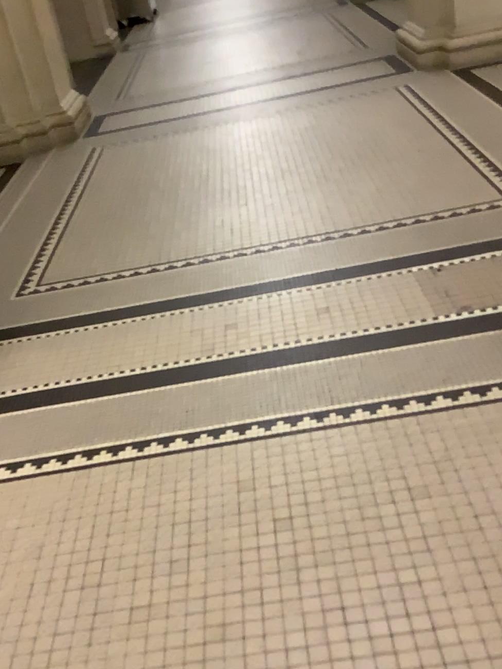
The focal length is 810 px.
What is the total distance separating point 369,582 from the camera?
6.05 feet

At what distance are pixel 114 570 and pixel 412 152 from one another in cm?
321

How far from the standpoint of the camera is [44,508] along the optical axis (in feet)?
7.50

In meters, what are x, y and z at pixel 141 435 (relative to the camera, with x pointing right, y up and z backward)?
(-0.34, -0.31, -2.53)

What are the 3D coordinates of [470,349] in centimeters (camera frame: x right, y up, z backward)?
(70, -5, -263)

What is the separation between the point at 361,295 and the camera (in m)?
3.13

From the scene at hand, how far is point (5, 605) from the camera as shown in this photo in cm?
197

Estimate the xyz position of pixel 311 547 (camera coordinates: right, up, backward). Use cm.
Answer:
(14, -51, -197)

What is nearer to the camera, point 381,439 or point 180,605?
point 180,605

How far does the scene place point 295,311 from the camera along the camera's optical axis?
10.2ft

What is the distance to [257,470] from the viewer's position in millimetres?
2273

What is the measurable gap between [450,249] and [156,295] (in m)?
1.23

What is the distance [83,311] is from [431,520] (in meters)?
1.92

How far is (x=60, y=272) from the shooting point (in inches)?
152

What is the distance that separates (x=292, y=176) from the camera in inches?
179

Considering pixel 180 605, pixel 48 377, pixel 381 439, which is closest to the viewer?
pixel 180 605

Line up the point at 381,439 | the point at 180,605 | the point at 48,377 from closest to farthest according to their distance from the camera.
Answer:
1. the point at 180,605
2. the point at 381,439
3. the point at 48,377

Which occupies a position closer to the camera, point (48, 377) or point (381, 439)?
point (381, 439)

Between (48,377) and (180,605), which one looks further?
(48,377)

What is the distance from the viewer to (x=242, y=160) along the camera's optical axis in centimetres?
496

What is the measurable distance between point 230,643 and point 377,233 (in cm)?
228

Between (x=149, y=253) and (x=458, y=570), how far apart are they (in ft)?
8.08

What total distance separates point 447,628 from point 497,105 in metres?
4.01
